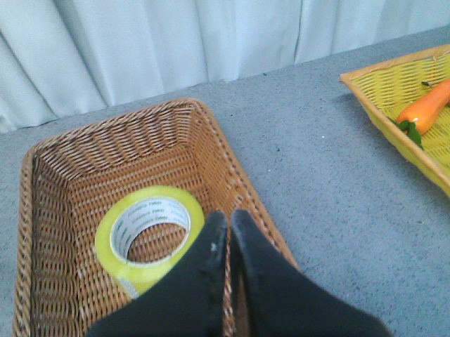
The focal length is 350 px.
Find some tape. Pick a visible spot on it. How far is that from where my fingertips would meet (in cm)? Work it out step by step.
Where the fingertips would meet: at (224, 252), depth ≈ 11.6 cm
Tape: at (148, 207), depth ≈ 38.0 cm
Forward = object depth - fingertip depth = 38.0 - 11.6 = 26.4 cm
Right of the fingertips ≈ -8.4 cm
Down from the fingertips ≈ 2.5 cm
Distance = sqrt(forward^2 + right^2 + down^2) = sqrt(26.4^2 + (-8.4)^2 + 2.5^2) = 27.8 cm
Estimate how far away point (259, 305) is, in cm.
5.9
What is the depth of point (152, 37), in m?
0.520
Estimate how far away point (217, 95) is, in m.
0.595
